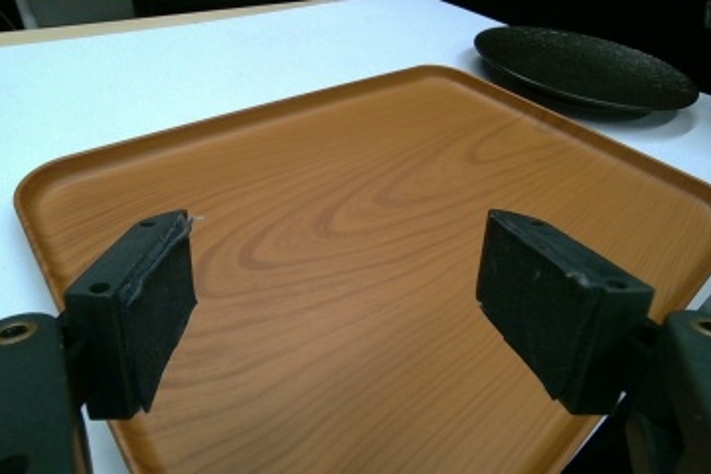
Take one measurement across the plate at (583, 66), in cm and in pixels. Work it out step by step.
Actual size ≈ 20.3 cm
Edges: (476, 50), (697, 93)
Size in pixels = √((697 - 476)² + (93 - 50)²) = 225 px
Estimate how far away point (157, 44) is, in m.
0.416
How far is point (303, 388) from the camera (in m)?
0.172
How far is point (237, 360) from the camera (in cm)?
17.8
